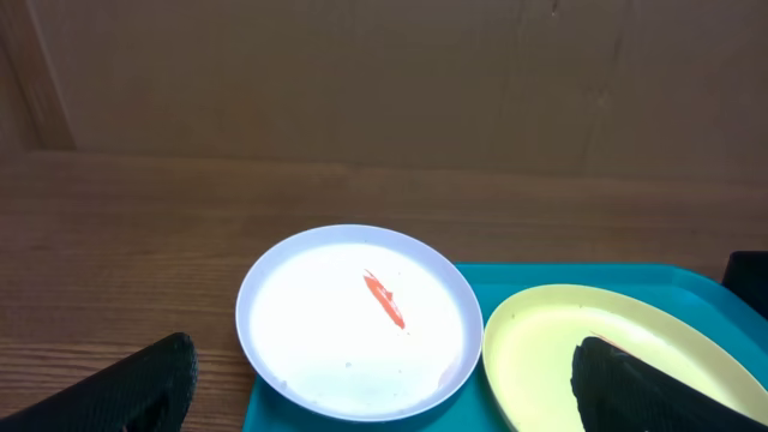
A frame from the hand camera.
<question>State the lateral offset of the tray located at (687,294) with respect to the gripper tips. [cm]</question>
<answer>28.6cm to the right.</answer>
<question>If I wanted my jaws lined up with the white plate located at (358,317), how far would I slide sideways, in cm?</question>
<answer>2.1cm to the left.</answer>
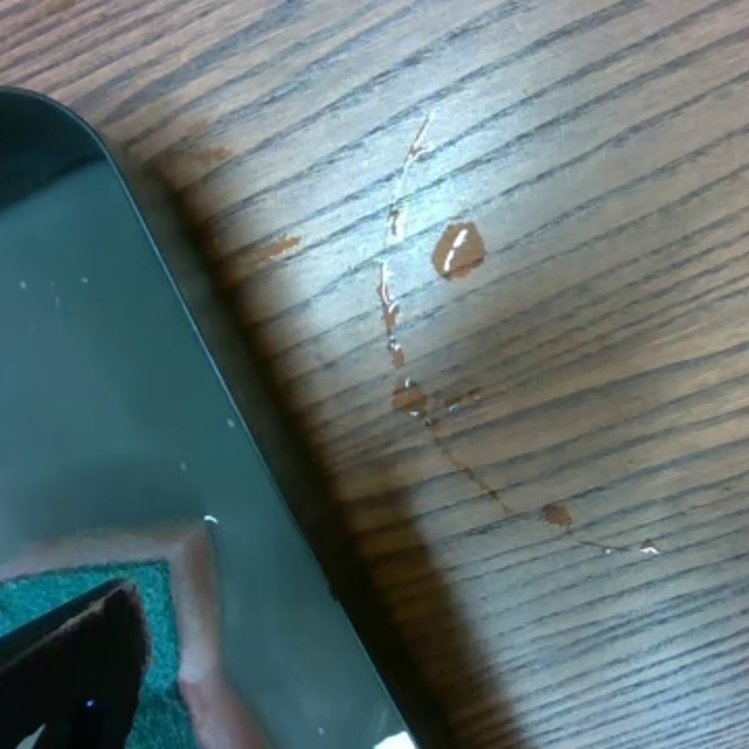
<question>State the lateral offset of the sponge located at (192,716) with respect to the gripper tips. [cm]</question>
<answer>7.9cm to the left.</answer>
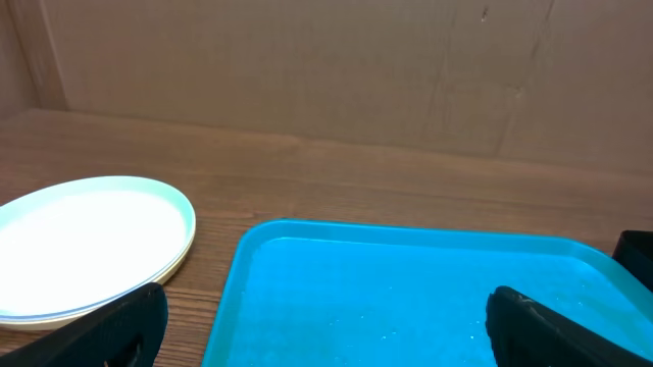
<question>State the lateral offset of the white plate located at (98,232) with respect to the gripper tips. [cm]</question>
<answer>23.8cm to the left.</answer>
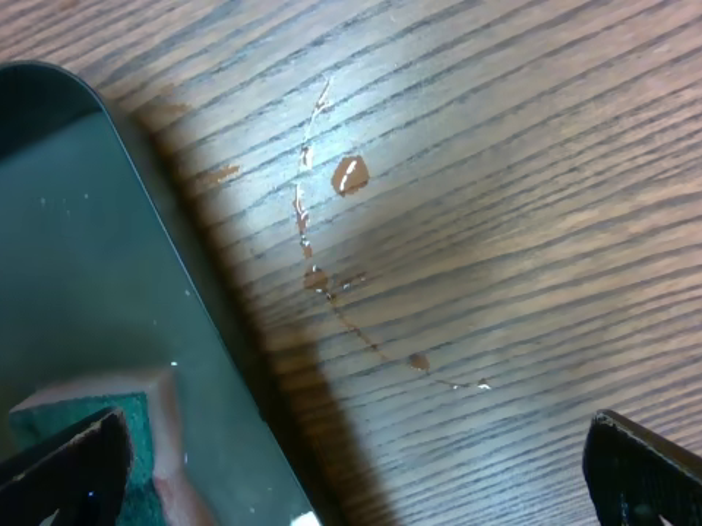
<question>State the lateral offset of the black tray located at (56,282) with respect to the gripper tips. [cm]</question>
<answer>12.0cm to the left.</answer>
